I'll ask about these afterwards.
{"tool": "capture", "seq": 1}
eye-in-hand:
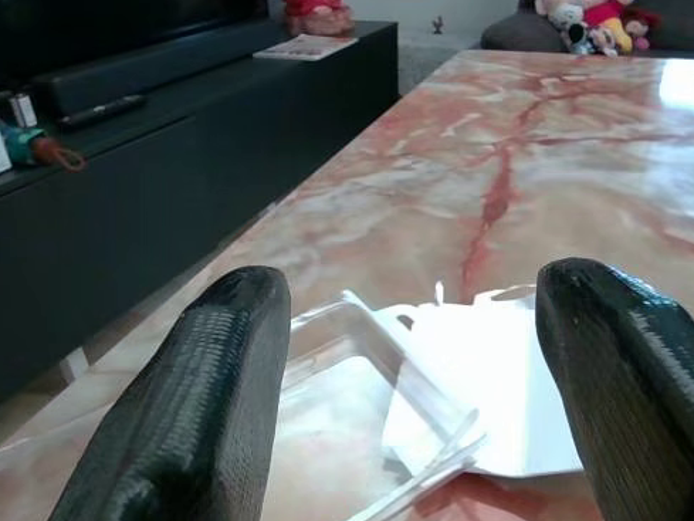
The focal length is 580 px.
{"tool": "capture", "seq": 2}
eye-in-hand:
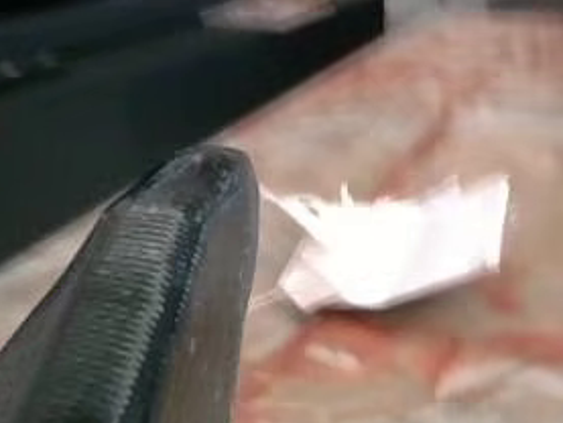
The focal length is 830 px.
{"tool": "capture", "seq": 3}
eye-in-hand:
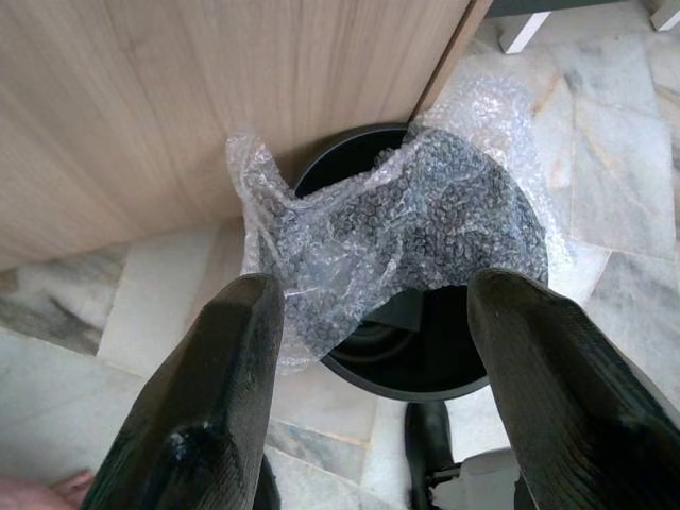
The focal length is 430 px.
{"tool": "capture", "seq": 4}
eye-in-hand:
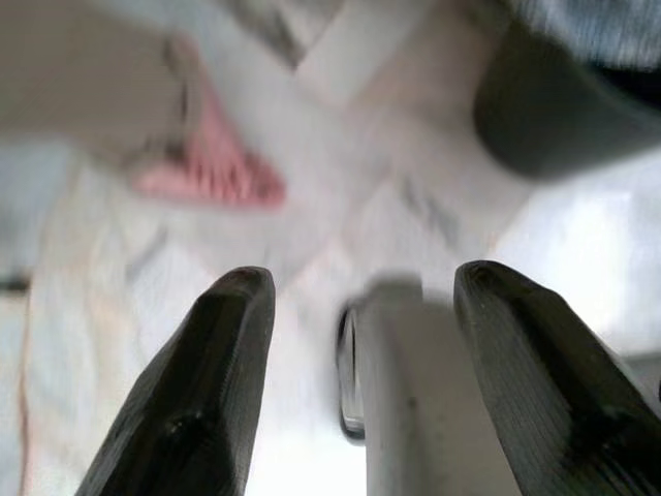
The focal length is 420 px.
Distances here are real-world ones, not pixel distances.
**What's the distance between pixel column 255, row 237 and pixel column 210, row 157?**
In the real scene, pixel column 255, row 237 and pixel column 210, row 157 are separated by 13.6 centimeters, point to point.

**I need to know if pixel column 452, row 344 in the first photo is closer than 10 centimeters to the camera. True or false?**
False

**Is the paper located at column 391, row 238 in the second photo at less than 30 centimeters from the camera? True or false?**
False

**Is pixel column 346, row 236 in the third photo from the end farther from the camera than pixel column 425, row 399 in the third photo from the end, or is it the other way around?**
Of pixel column 346, row 236 in the third photo from the end and pixel column 425, row 399 in the third photo from the end, the more distant from the viewpoint is pixel column 346, row 236 in the third photo from the end.

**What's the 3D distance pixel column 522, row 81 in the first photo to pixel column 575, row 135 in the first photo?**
distance from pixel column 522, row 81 in the first photo to pixel column 575, row 135 in the first photo is roughly 19.4 centimeters

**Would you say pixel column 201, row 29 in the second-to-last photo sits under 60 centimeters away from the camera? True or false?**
True

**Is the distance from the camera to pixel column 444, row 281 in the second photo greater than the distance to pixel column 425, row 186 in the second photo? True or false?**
False

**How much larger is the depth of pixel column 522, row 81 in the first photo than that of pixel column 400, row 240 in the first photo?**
Pixel column 522, row 81 in the first photo sits deeper in the scene than pixel column 400, row 240 in the first photo, by 30.7 centimeters.

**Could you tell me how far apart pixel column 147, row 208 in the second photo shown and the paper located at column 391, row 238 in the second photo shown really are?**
The straight-line distance between pixel column 147, row 208 in the second photo shown and the paper located at column 391, row 238 in the second photo shown is 33.5 centimeters.

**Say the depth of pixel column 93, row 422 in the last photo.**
Looking through the camera, pixel column 93, row 422 in the last photo is about 62.1 centimeters away.

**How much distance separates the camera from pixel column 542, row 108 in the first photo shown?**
The scene depth at pixel column 542, row 108 in the first photo shown is 56.8 centimeters.

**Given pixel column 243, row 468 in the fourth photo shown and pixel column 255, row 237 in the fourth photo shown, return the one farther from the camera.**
Comparing pixel column 255, row 237 in the fourth photo shown and pixel column 243, row 468 in the fourth photo shown, the more distant object is pixel column 255, row 237 in the fourth photo shown.

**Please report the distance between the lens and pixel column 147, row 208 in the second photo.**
The distance between the lens and pixel column 147, row 208 in the second photo is 7.9 centimeters.

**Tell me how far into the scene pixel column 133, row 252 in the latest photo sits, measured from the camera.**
The estimated depth of pixel column 133, row 252 in the latest photo from the camera is 65.3 centimeters.

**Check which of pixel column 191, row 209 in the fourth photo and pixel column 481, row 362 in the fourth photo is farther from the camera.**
Of the two, pixel column 191, row 209 in the fourth photo and pixel column 481, row 362 in the fourth photo, the farther is pixel column 191, row 209 in the fourth photo.

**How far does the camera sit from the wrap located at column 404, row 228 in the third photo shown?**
Relative to the camera, the wrap located at column 404, row 228 in the third photo shown sits at a depth of 44.3 centimeters.

